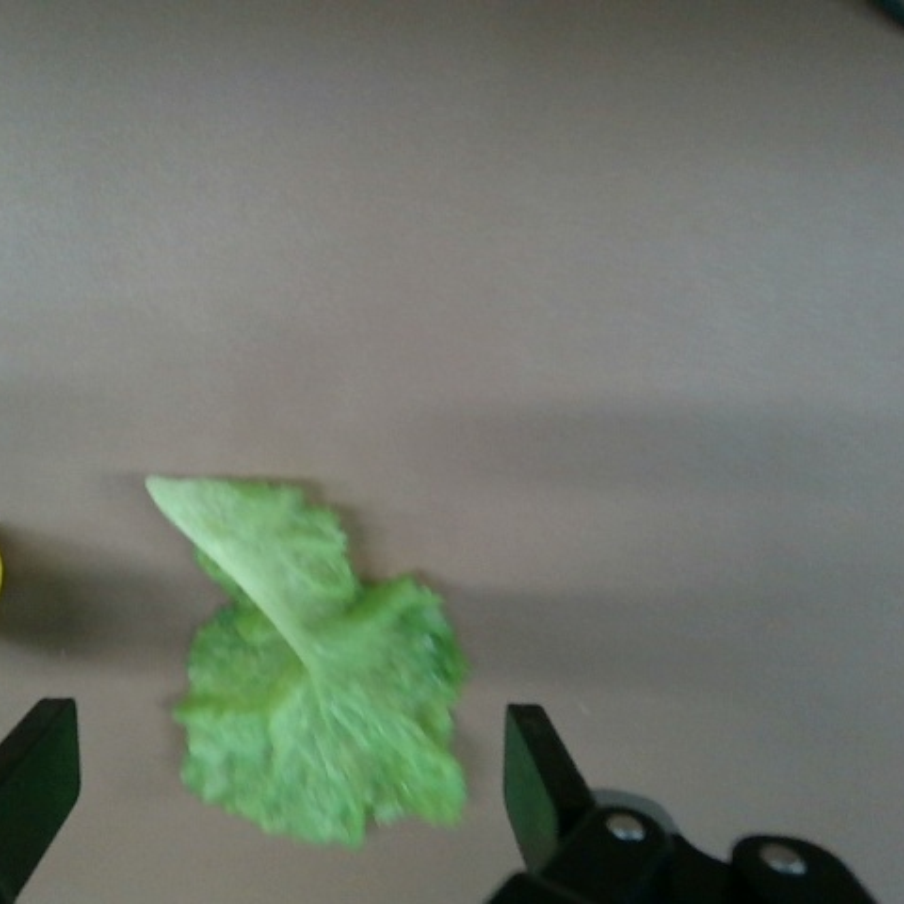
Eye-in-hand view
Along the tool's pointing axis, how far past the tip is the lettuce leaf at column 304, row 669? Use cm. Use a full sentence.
Moving straight along its axis, the tool tip reaches the level of the lettuce leaf at column 304, row 669 after 10.4 cm.
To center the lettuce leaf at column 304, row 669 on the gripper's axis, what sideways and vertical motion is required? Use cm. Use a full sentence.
To line the gripper up with the lettuce leaf at column 304, row 669 in its own frame, it should move 0.4 cm left and 3.2 cm down.
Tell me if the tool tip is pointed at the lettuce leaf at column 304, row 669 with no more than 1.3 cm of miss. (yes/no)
No.
